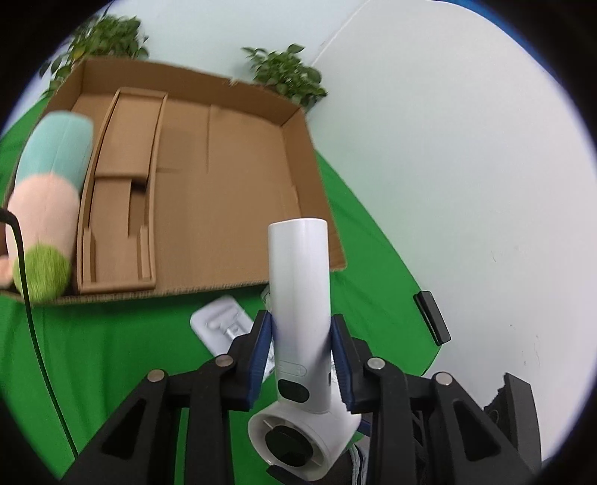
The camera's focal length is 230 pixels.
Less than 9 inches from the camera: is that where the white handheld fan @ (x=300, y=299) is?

yep

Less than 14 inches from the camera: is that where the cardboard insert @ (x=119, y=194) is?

yep

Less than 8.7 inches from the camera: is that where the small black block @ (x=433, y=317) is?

nope

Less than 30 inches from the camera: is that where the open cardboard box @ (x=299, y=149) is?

yep

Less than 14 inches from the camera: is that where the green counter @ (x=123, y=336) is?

yep

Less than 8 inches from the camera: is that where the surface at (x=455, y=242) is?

nope

